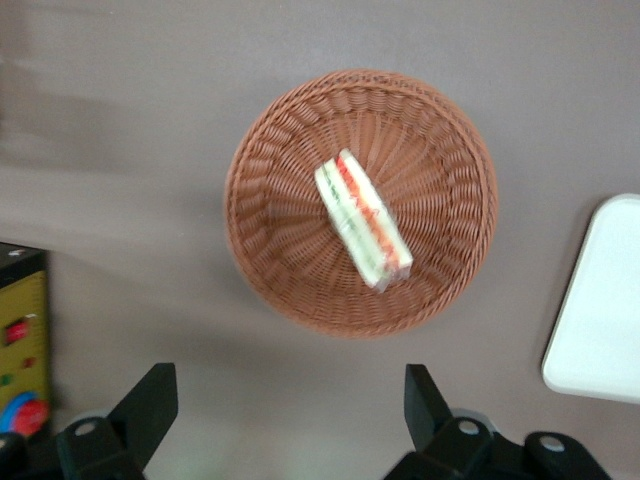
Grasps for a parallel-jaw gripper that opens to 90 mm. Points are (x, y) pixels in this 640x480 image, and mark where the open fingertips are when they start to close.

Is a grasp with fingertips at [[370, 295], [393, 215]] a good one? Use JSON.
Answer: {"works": false, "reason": "slips"}

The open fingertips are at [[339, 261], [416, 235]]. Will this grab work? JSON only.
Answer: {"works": true}

